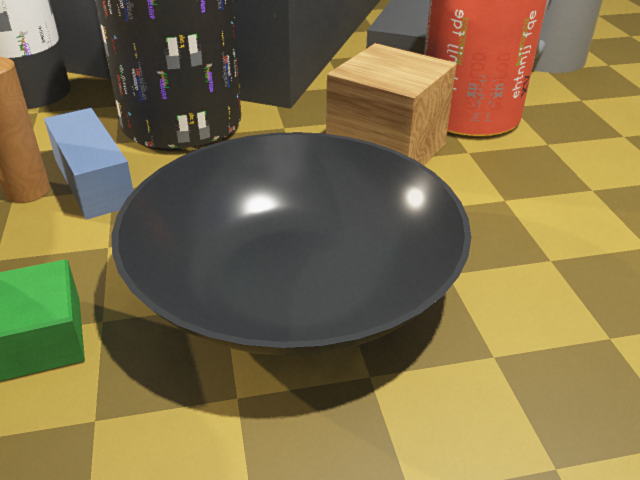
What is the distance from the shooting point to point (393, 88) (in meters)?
0.378

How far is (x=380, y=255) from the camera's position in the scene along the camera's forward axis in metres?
0.342

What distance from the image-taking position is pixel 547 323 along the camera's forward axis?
31.1cm

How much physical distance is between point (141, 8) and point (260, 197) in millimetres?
127

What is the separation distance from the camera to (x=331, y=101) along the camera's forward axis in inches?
15.90

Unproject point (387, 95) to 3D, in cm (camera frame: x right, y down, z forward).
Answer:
(3.9, -8.4, 37.9)

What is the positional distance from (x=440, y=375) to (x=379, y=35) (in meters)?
0.315

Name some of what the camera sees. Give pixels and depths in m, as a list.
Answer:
- bowl (291, 242): 0.352 m

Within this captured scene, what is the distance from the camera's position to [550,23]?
518mm

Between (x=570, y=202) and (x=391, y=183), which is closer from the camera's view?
(x=391, y=183)

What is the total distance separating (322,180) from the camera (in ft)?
1.224

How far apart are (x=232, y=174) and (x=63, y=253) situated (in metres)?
0.100

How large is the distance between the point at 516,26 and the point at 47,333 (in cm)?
31.8

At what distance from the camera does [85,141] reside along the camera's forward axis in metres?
0.385

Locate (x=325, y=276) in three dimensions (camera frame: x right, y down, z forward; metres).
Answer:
(0.003, 0.018, 0.330)

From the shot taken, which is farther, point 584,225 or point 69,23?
point 69,23

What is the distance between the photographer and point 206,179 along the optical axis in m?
0.359

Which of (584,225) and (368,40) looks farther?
(368,40)
